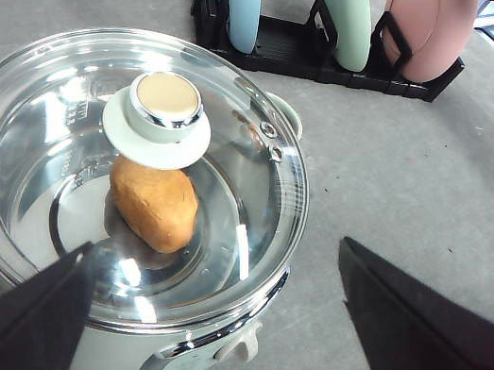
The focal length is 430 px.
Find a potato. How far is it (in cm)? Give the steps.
Location: (157, 200)
Endpoints: (113, 197), (195, 217)
Span in pixels = √((195 − 113)² + (217 − 197)²) = 84 px
Physical span ≈ 6.9 cm
Depth = focal length × physical span ÷ span in pixels = 430 × 6.9 ÷ 84 = 35.3 cm
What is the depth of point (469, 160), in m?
0.648
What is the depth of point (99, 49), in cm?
34.4
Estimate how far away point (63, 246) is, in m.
0.356
